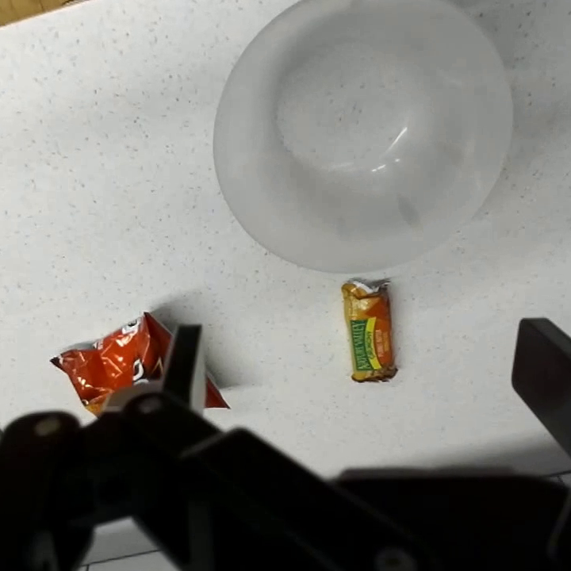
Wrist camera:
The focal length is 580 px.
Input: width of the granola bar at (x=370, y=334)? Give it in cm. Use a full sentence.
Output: The span of the granola bar at (x=370, y=334) from edge to edge is 4.1 centimeters.
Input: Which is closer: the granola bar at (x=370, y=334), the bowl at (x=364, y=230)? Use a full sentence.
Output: Between the granola bar at (x=370, y=334) and the bowl at (x=364, y=230), the one that comes first in depth is the bowl.
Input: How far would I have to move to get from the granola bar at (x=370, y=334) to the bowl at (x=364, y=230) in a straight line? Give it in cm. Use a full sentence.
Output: Going straight from the granola bar at (x=370, y=334) to the bowl at (x=364, y=230) covers 12.8 centimeters.
